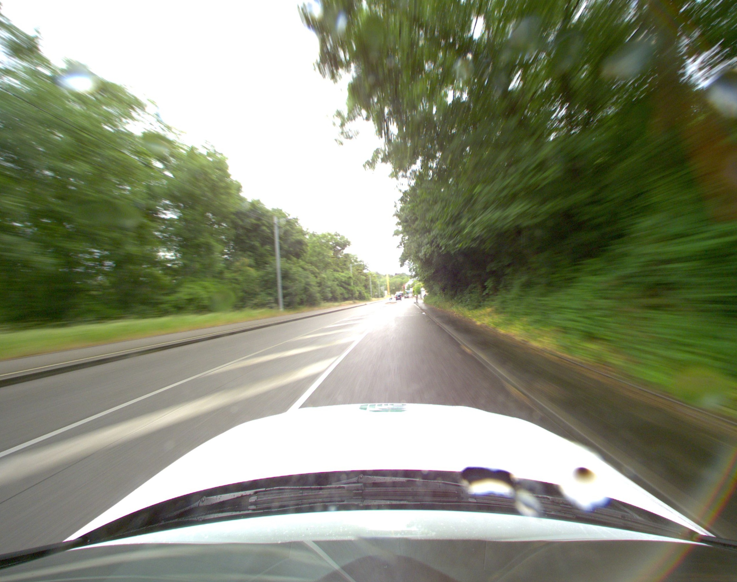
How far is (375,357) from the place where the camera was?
7.18m

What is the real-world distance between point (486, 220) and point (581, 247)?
2777 mm

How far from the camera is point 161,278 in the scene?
17523 millimetres

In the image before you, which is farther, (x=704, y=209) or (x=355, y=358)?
(x=355, y=358)

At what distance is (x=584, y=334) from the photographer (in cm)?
585

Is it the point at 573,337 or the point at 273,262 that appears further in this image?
the point at 273,262

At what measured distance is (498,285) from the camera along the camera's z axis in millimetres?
15403

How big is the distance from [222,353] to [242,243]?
83.3ft

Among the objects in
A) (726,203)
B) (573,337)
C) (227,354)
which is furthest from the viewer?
(227,354)

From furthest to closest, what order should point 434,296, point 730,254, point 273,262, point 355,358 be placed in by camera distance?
1. point 434,296
2. point 273,262
3. point 355,358
4. point 730,254

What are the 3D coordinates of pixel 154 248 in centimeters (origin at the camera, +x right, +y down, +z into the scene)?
(-1315, -260, 1832)

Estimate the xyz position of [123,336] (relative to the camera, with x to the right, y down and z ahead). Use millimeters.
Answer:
(-9333, 1727, 11348)

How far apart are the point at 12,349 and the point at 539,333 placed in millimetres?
14331

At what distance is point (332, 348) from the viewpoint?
8.57 meters

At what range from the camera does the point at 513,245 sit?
1118 centimetres

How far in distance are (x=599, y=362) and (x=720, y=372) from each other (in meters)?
1.62

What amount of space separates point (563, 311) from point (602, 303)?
109 cm

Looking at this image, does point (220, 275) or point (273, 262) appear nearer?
point (220, 275)

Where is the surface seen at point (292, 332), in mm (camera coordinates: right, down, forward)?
(-3356, 1815, 12974)

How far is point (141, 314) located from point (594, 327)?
2146cm

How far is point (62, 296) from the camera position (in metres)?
16.5

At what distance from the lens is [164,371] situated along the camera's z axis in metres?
6.34

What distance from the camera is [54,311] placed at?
54.1 ft
